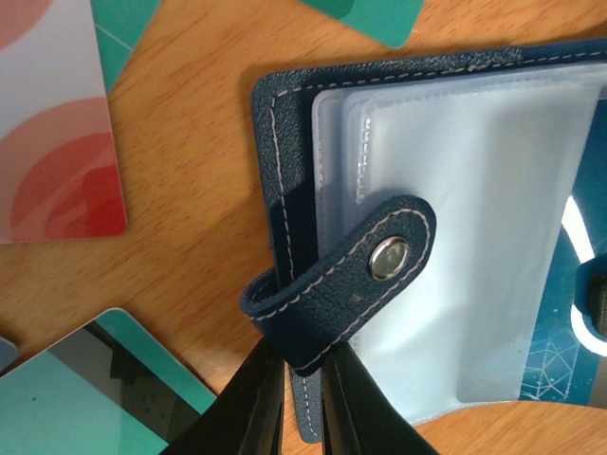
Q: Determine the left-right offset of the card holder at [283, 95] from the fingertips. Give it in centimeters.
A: left: 0.4 centimeters
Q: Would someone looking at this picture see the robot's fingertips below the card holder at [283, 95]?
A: yes
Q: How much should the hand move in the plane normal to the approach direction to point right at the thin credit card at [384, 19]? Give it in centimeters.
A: right: 1.5 centimeters; up: 7.7 centimeters
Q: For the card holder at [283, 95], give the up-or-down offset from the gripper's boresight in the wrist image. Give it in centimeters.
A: up: 6.4 centimeters
